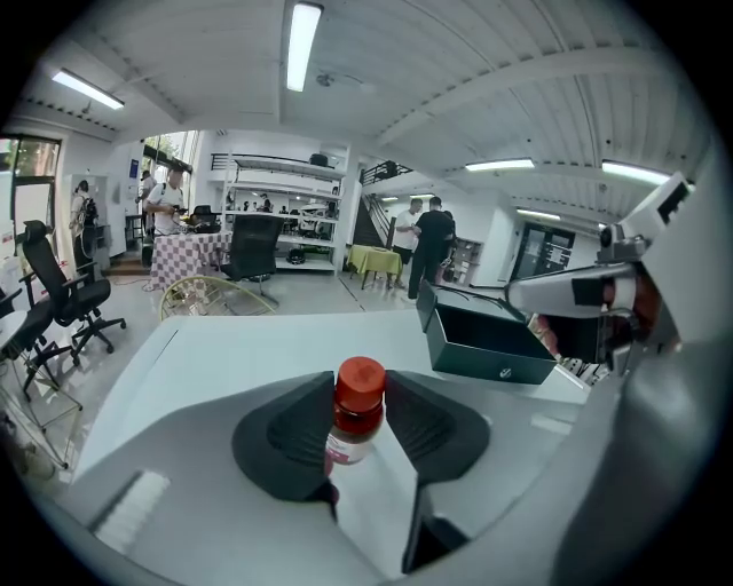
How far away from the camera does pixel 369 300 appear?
253.0cm

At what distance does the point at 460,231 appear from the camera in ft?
15.319

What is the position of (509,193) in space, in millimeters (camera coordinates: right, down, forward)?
(4139, -2680, 3609)

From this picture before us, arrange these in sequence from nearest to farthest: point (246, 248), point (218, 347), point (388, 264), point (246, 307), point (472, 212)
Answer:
1. point (218, 347)
2. point (246, 248)
3. point (246, 307)
4. point (388, 264)
5. point (472, 212)

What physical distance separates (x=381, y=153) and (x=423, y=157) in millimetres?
1055

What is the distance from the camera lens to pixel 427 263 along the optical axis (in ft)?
7.994

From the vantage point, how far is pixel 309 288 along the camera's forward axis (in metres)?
2.513

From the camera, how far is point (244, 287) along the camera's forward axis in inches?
83.47

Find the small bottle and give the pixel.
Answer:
(356, 414)

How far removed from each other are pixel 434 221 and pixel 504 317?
2.225 metres

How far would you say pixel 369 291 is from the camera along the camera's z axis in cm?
285.4

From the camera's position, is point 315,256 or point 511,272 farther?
point 511,272

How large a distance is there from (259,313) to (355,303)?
3.958 ft

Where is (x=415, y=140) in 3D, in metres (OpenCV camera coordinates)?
(1.044, -2.929, 2.684)

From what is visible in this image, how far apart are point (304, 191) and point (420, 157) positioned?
290.5 centimetres

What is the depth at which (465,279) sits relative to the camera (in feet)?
15.165

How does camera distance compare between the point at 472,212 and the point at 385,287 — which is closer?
the point at 385,287

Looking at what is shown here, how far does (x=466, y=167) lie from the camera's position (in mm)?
2461
